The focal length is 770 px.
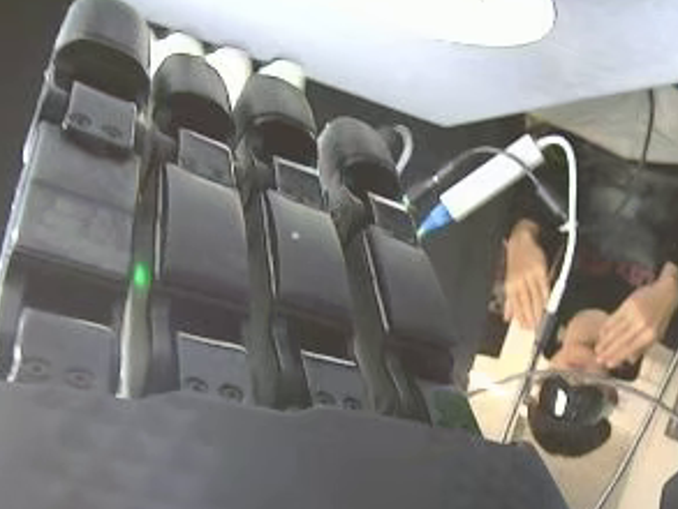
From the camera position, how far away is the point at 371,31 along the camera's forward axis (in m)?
0.661

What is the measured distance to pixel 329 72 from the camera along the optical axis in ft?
2.943

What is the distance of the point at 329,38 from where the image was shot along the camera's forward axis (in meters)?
0.731

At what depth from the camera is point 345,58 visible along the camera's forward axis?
2.616 feet

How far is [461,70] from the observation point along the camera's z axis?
0.678 meters

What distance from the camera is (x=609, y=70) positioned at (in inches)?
20.88
